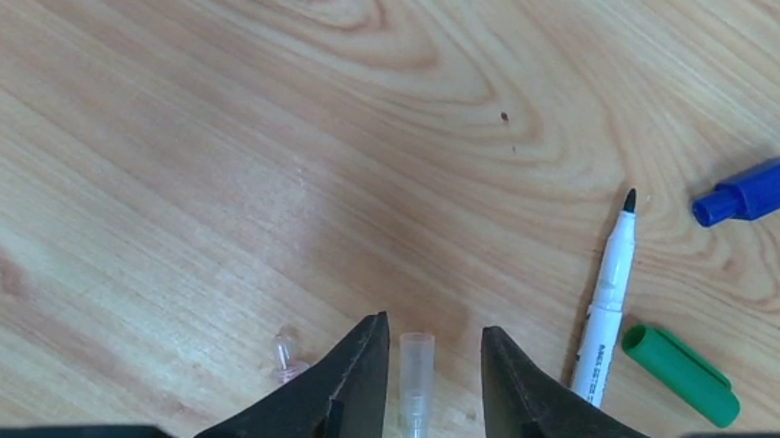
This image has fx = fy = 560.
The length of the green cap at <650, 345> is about four centimetres.
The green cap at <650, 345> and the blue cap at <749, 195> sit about five centimetres from each other.
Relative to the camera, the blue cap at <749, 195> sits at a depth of sixteen centimetres.
